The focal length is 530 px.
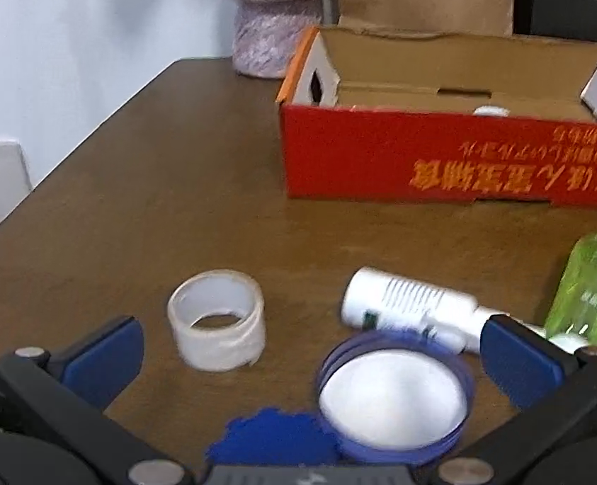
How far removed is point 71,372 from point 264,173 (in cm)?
31.2

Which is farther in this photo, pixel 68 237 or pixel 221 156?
pixel 221 156

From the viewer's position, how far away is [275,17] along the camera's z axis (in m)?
0.538

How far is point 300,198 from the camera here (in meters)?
0.371

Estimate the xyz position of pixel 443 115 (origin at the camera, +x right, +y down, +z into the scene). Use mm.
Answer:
(91, -79, 315)

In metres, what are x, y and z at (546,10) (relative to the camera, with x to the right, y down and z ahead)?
(0.263, -0.240, 0.475)

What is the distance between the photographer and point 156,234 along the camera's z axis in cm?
34.0

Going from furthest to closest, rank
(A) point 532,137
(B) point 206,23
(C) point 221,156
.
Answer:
(B) point 206,23, (C) point 221,156, (A) point 532,137

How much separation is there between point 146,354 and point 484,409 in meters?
0.164

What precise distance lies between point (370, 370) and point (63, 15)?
2.341 ft

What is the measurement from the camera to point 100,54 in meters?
0.717

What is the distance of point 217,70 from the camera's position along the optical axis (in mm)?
614

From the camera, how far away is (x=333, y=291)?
292 mm

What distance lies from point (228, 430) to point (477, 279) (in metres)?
0.169

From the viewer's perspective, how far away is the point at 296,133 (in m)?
0.337

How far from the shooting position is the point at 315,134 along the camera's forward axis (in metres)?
0.336

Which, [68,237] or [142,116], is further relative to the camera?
[142,116]

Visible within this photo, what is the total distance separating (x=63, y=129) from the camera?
0.806m

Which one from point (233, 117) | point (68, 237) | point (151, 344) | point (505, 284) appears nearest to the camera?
point (151, 344)

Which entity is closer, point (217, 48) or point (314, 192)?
point (314, 192)

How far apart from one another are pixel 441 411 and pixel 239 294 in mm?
113

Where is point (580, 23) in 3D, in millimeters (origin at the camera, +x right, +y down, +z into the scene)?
(304, -230, 474)

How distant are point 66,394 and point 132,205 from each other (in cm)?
30.4
